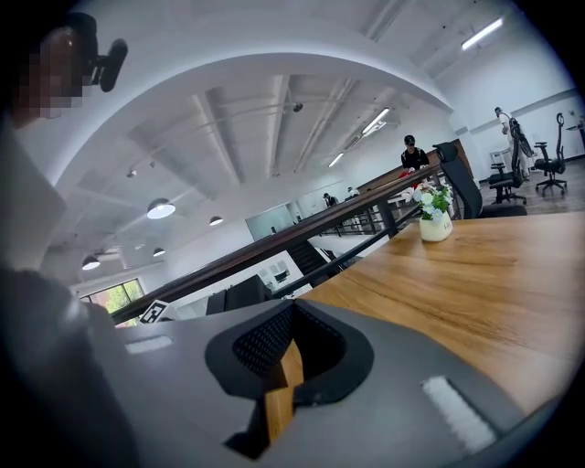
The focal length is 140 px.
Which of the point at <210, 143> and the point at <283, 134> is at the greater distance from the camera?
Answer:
the point at <283, 134>
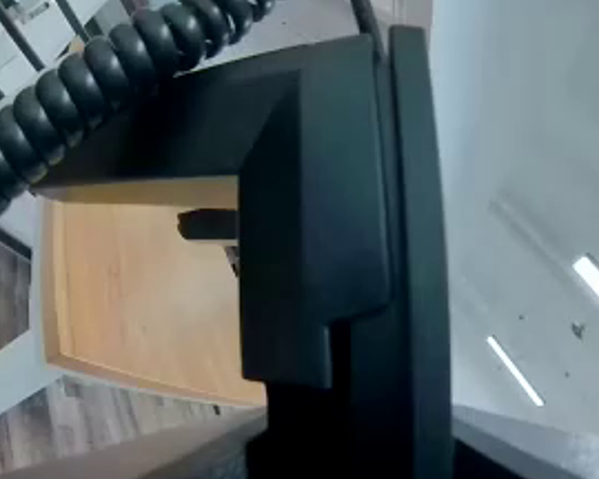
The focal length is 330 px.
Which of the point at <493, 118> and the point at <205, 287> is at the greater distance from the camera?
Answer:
the point at <493, 118>
